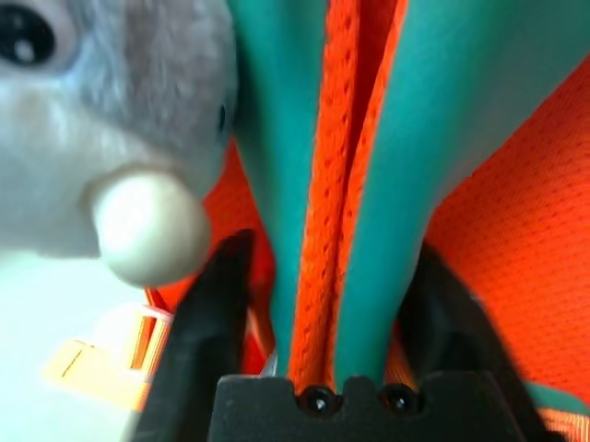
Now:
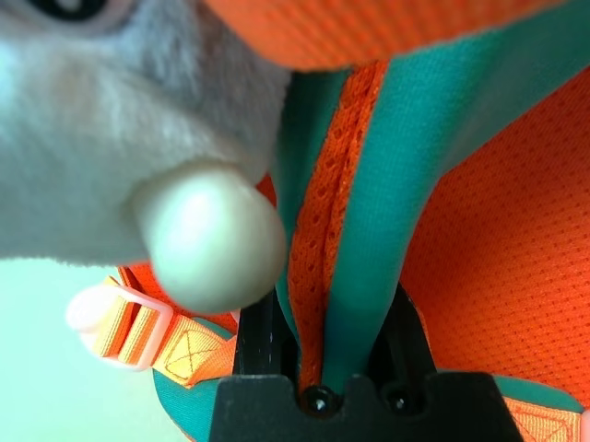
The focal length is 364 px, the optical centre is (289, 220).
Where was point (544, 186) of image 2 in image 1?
out of view
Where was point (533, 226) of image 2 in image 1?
out of view
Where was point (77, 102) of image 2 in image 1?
moved
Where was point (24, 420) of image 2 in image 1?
out of view
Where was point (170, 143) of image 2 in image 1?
moved
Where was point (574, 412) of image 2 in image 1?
out of view
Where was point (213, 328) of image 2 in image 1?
out of view
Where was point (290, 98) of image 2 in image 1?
moved
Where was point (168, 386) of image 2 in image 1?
out of view
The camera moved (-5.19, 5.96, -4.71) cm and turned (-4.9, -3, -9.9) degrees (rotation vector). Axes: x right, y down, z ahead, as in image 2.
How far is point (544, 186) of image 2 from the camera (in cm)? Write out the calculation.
Same point in image 1: out of view, so can't triangulate
Depth by eye ≈ 11.4 cm
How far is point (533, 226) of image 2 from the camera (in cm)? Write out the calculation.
Same point in image 1: out of view, so can't triangulate
Depth by eye ≈ 11.5 cm
